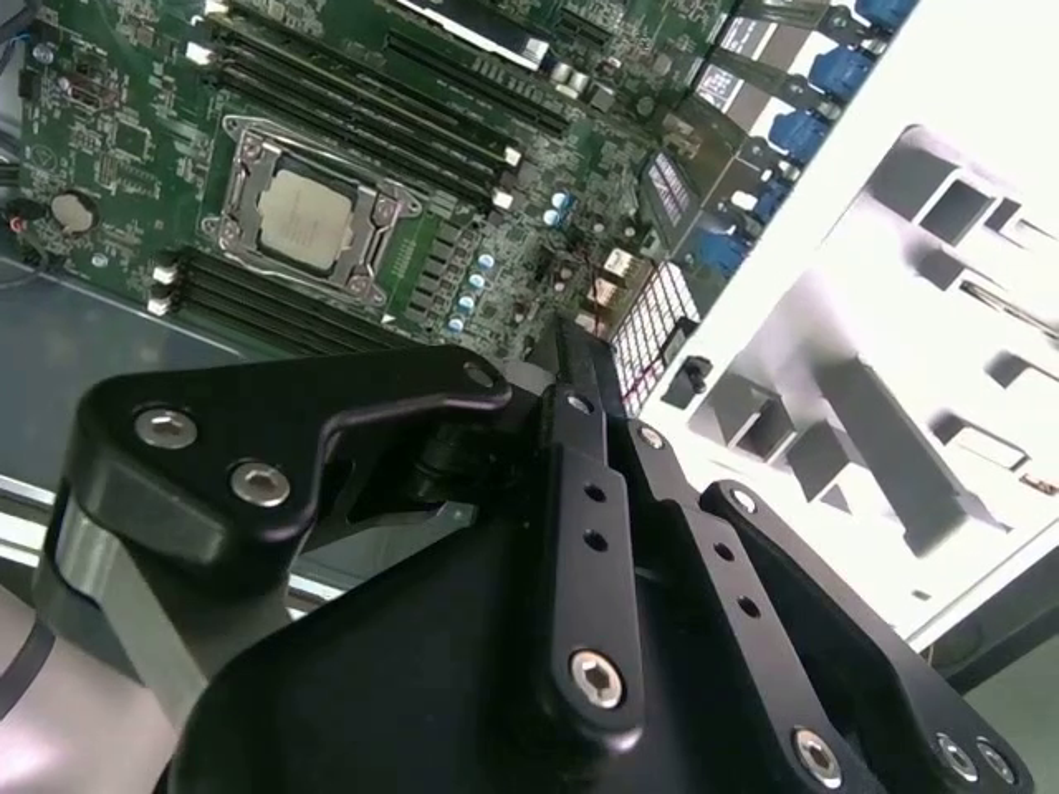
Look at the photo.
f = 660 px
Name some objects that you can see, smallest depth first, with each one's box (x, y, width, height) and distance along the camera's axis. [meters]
- black memory slot: [212, 20, 294, 154], 0.293 m
- black memory slot: [387, 30, 181, 106], 0.306 m
- black memory slot: [228, 0, 287, 159], 0.307 m
- black memory slot: [225, 46, 275, 139], 0.314 m
- green motherboard: [20, 0, 706, 361], 0.323 m
- black memory slot: [179, 251, 235, 100], 0.364 m

